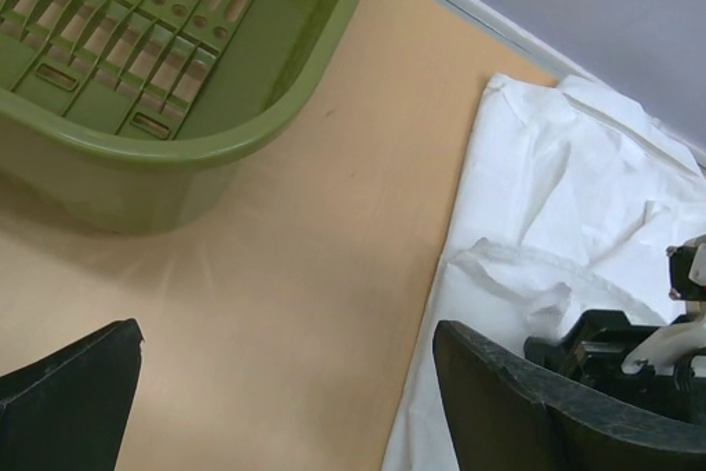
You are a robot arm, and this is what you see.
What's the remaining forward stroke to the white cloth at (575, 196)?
~10.2 in
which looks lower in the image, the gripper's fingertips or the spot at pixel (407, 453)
The spot at pixel (407, 453)
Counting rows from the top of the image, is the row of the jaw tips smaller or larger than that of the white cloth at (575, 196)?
Larger
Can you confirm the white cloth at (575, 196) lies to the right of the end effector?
Yes
